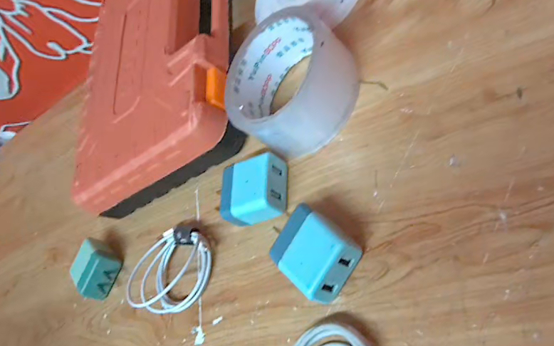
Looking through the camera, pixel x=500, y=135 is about 10.4 inches away.
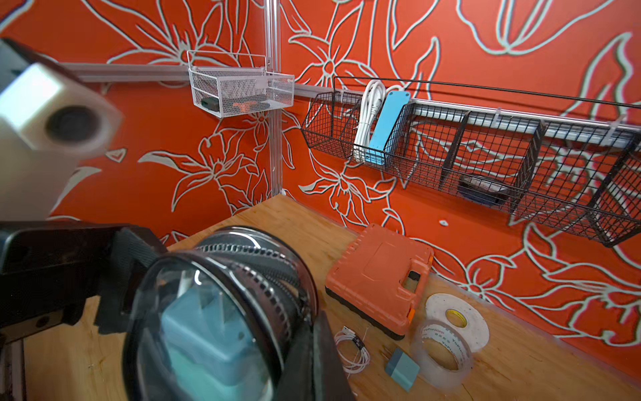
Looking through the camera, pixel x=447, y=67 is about 18.6 inches away.
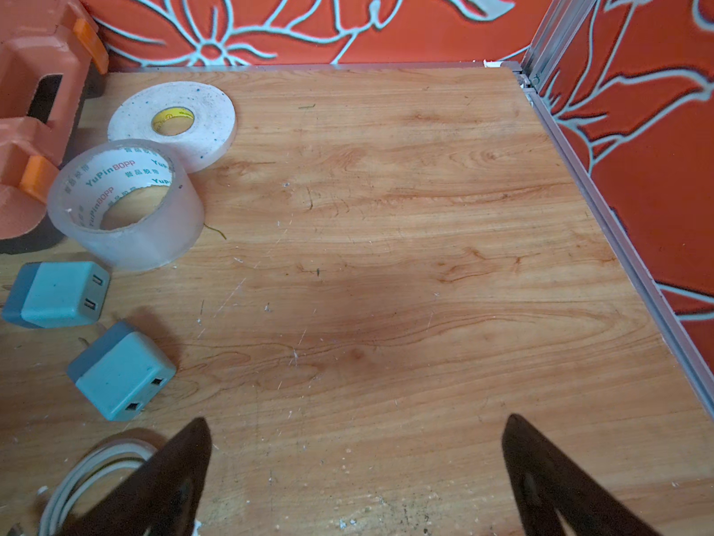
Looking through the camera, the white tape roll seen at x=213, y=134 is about 12.1 inches away.
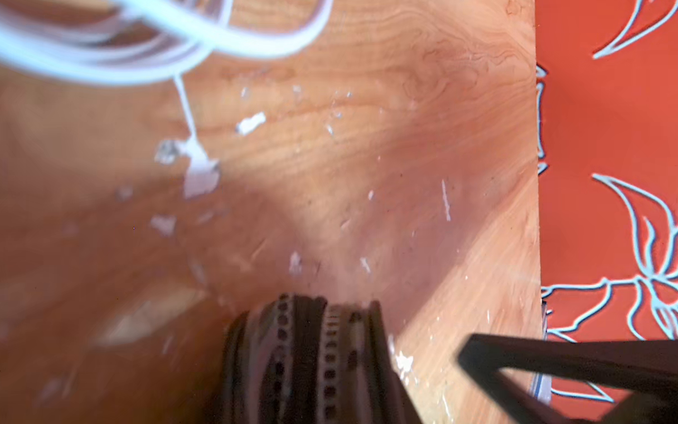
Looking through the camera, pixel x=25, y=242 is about 2.4 inches away.
